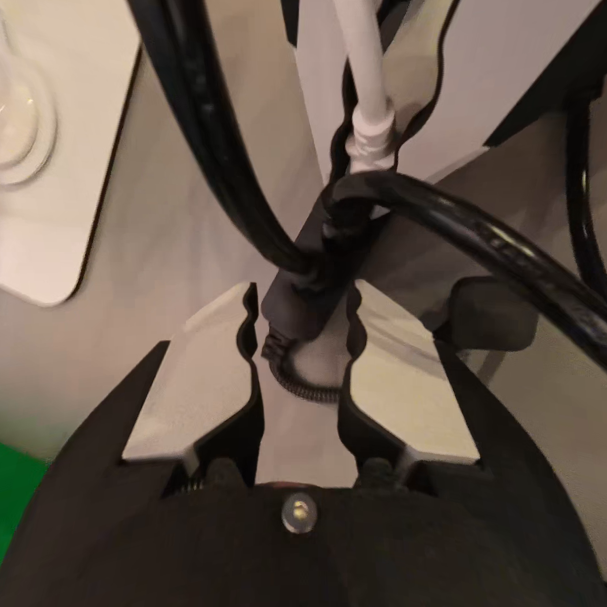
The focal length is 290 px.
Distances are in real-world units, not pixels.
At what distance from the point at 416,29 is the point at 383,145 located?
0.117 metres

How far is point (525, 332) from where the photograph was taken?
0.419 feet

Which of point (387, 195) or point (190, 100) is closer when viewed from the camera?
point (190, 100)

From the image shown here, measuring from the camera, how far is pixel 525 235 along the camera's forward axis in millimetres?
165

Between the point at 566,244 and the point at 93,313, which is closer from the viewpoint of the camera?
the point at 566,244

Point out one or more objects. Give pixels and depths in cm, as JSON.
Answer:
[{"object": "white board", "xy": [46, 184], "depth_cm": 21.0}, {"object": "dark power strip", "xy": [287, 306], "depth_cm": 14.8}, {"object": "loose black plug", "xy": [490, 314], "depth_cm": 12.9}]

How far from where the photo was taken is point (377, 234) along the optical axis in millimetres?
154

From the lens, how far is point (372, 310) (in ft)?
0.341

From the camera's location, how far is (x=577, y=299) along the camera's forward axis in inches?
2.06

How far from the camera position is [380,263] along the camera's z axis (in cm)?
17.9

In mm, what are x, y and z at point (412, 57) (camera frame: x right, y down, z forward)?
(61, -137, 167)

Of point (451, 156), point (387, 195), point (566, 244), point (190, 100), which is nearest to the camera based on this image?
point (190, 100)

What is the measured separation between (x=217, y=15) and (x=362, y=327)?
0.217 m

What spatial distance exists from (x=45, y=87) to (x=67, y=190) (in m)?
0.067

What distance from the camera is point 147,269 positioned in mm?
206

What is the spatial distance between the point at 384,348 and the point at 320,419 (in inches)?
4.86

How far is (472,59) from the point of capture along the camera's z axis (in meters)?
0.075

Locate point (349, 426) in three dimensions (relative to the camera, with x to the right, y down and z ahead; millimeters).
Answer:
(11, 30, 71)
